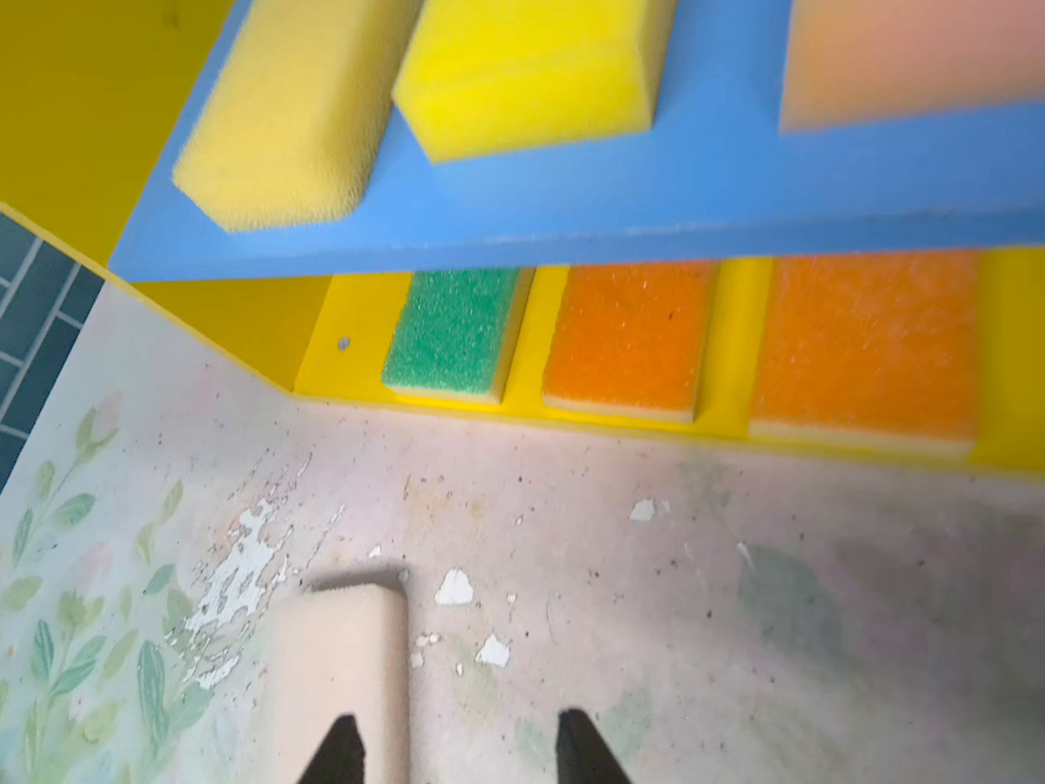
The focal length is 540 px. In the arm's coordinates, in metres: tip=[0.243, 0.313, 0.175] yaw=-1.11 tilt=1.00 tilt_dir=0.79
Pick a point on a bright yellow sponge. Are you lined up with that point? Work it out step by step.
Bright yellow sponge: at (531, 66)
Spot straight below the gripper: (626, 722)
Offset right in the picture ≈ 0.030 m (measured parallel to the ground, though from here the point appears left of the landing spot)
Offset up in the picture ≈ 0.145 m
Picture right, in the arm's axes = (cos(yaw), sin(yaw)) = (cos(-1.11), sin(-1.11)) = (0.445, -0.896)
Picture up, in the arm's axes = (-sin(yaw), cos(yaw)) = (0.896, 0.445)
Move = offset right × picture right + offset up × picture up = 0.030 × (0.445, -0.896) + 0.145 × (0.896, 0.445) = (0.143, 0.038) m
Target = tip + move = (0.243, 0.313) + (0.143, 0.038) = (0.386, 0.351) m
Distance to move = √(0.143² + 0.038²) = 0.148 m
Lined up (within 0.02 m)? 0.148 ≥ 0.02, so no
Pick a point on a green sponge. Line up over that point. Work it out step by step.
Green sponge: at (451, 350)
Spot straight below the gripper: (626, 722)
Offset right in the picture ≈ -0.061 m
Offset up in the picture ≈ 0.170 m
Picture right, in the arm's axes = (cos(yaw), sin(yaw)) = (cos(-1.11), sin(-1.11)) = (0.445, -0.896)
Picture up, in the arm's axes = (-sin(yaw), cos(yaw)) = (0.896, 0.445)
Move = offset right × picture right + offset up × picture up = -0.061 × (0.445, -0.896) + 0.170 × (0.896, 0.445) = (0.125, 0.130) m
Target = tip + move = (0.243, 0.313) + (0.125, 0.130) = (0.368, 0.443) m
Distance to move = √(0.125² + 0.130²) = 0.180 m
Lined up to begin with (within 0.02 m)? 0.180 ≥ 0.02, so no
